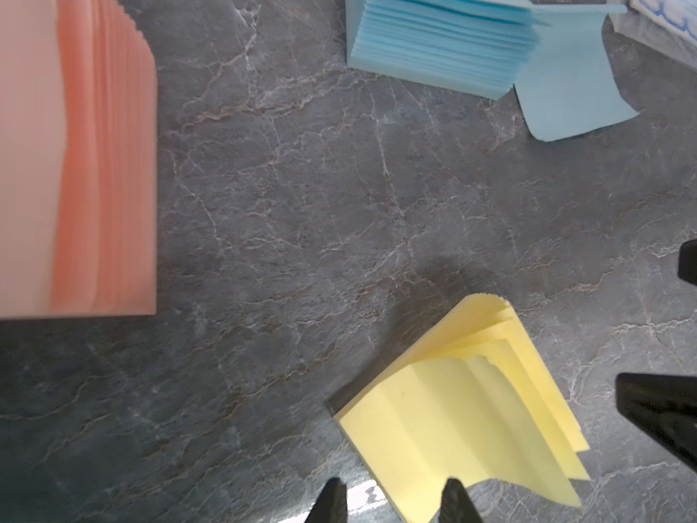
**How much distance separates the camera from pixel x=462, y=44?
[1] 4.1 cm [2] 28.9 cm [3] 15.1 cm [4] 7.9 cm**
3

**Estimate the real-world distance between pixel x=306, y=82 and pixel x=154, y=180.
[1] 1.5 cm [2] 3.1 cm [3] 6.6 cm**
3

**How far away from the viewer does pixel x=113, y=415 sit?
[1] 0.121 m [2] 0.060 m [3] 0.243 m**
1

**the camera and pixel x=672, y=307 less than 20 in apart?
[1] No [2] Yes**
2

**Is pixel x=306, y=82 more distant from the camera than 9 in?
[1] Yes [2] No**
2

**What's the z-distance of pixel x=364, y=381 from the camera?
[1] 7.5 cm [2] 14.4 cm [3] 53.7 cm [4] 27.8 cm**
2

